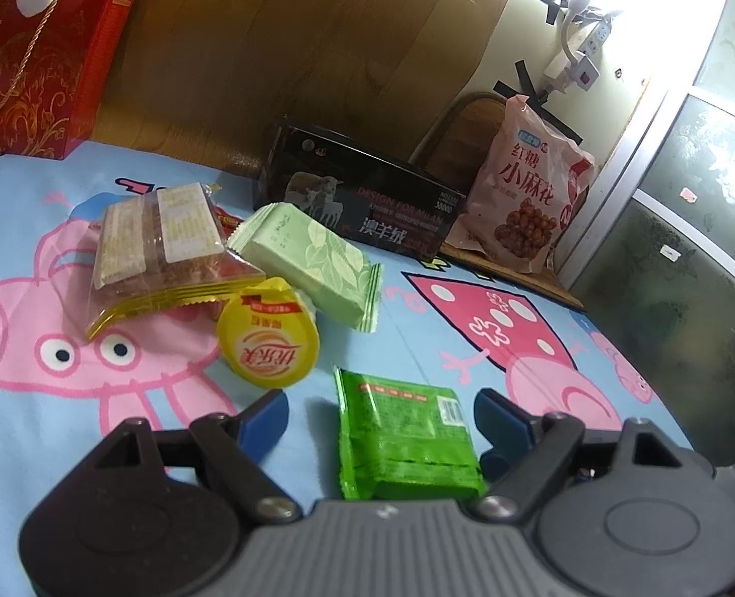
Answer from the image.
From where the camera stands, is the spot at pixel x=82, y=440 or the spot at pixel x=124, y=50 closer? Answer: The spot at pixel x=82, y=440.
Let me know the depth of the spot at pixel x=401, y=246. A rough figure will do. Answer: 390 mm.
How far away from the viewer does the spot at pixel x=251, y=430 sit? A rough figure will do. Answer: 103 mm.
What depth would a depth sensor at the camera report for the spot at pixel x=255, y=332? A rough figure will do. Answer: 160 mm.
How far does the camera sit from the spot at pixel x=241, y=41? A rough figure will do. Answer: 326 mm.
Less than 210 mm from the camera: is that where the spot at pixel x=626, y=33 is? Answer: Nope.
